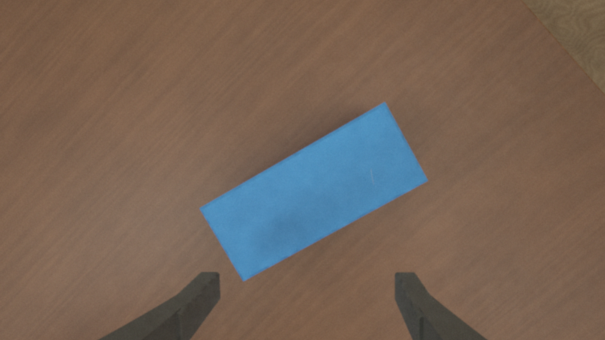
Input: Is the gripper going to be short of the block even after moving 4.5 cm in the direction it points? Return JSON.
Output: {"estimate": false}
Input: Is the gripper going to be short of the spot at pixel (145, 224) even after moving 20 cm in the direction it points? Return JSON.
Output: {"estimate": false}
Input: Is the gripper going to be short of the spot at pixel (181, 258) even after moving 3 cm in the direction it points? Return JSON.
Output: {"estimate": true}
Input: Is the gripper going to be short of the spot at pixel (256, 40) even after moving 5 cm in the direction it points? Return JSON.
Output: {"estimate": true}
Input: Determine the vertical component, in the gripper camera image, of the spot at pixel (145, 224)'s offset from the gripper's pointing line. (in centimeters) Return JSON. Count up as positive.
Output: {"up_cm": 0.8}
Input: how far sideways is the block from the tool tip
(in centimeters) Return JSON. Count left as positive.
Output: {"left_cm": -0.2}
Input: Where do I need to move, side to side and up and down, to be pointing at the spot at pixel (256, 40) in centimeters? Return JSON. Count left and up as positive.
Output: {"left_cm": 3.5, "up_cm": 12.2}
